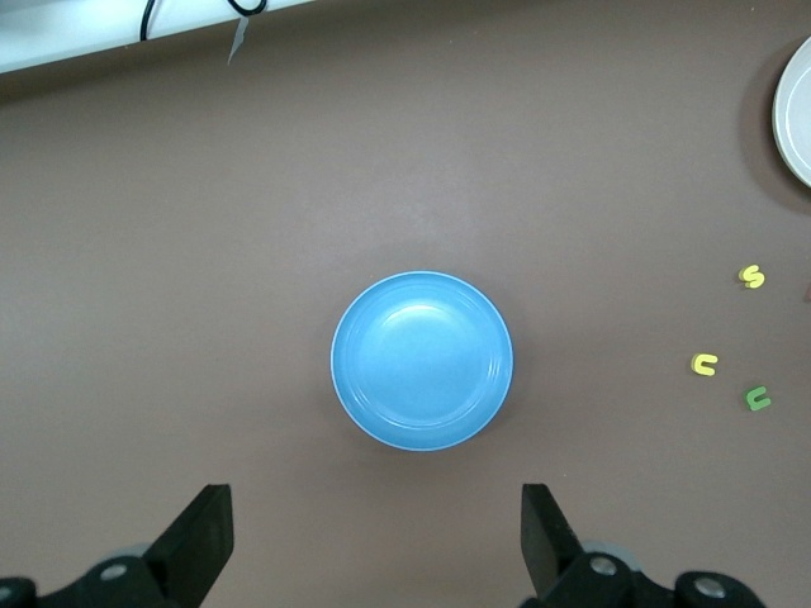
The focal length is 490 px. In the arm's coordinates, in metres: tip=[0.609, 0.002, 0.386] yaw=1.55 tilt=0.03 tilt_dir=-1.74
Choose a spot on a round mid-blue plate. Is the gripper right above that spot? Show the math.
Round mid-blue plate: pixel (421, 345)
Going straight down, the gripper lands at: (411, 336)
Gap right in the picture ≈ 0.011 m
Gap up in the picture ≈ -0.010 m
Picture right, in the arm's axes = (cos(yaw), sin(yaw)) = (cos(1.55), sin(1.55)) = (0.021, 1.000)
Picture up, in the arm's axes = (-sin(yaw), cos(yaw)) = (-1.000, 0.021)
Move = gap right × picture right + gap up × picture up = 0.011 × (0.021, 1.000) + (-0.010) × (-1.000, 0.021) = (0.010, 0.011) m
New position = tip + move = (0.609, 0.002) + (0.010, 0.011) = (0.619, 0.013) m
Length of the move = √(0.010² + 0.011²) = 0.015 m
Lined up (within 0.02 m)? 0.015 < 0.02, so yes
